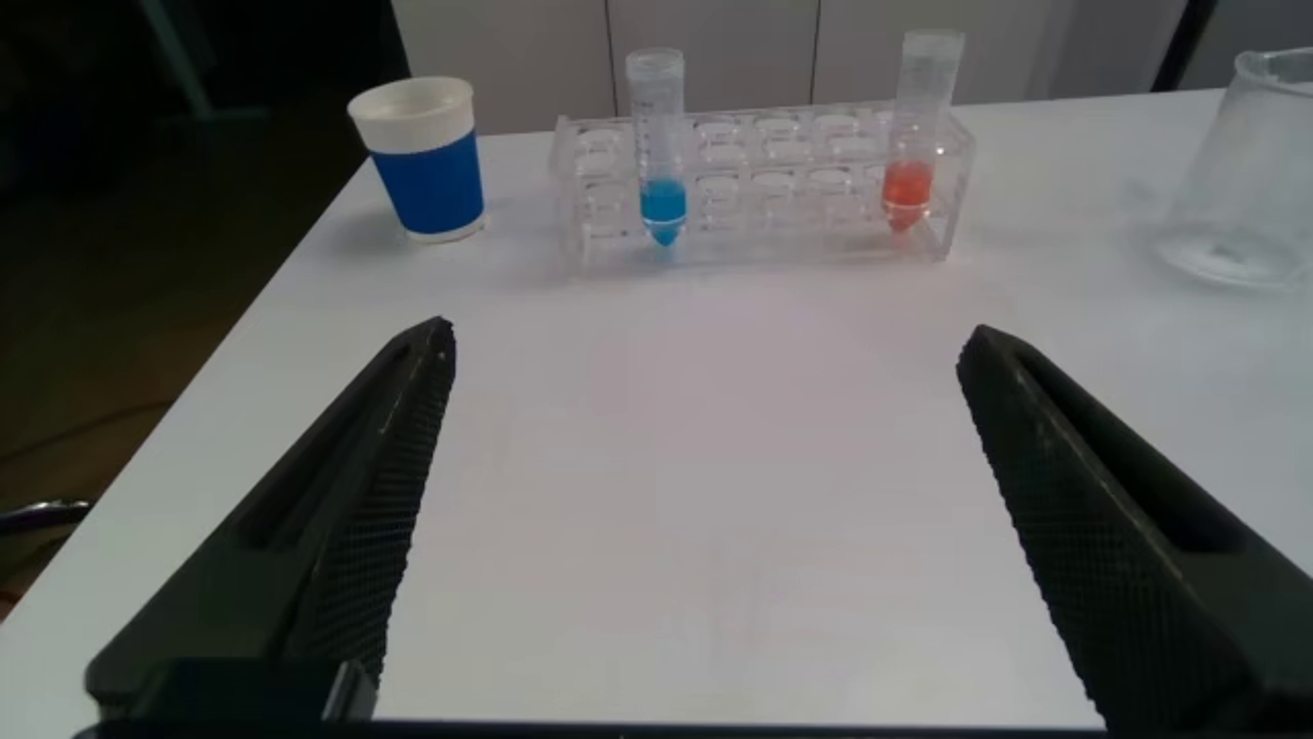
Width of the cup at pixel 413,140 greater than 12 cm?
No

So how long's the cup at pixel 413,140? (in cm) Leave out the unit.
10.6

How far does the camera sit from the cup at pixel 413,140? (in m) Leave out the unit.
0.406

